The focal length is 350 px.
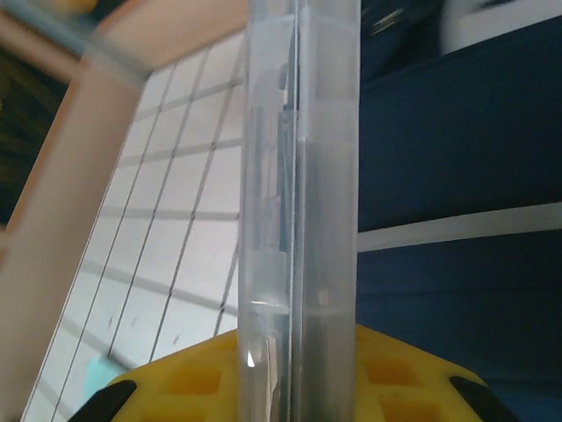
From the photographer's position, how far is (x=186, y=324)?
0.393m

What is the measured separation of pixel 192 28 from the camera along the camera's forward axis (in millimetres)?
596

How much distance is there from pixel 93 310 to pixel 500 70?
591mm

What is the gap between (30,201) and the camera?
62.8 centimetres

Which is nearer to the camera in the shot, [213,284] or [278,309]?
[278,309]

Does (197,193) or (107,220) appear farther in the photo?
(107,220)

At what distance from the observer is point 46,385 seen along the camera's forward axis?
1.828 feet

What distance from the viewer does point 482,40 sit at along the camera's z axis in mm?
178

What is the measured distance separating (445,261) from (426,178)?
0.134ft

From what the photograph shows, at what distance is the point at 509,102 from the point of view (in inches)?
5.96

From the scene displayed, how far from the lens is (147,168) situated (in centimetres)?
58.6

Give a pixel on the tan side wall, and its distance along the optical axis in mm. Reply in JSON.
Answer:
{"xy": [71, 194], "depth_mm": 676}

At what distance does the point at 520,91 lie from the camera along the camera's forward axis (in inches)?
5.92

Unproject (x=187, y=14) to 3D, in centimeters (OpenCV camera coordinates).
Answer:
(-15.4, -33.1, 57.0)

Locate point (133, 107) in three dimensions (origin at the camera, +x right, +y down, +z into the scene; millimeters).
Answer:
(-313, -227, 731)

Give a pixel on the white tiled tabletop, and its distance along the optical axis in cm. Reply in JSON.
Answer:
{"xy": [176, 221], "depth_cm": 47.5}

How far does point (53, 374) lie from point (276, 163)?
0.675 metres

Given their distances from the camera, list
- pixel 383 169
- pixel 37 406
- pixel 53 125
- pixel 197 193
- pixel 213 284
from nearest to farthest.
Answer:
pixel 383 169, pixel 213 284, pixel 197 193, pixel 37 406, pixel 53 125
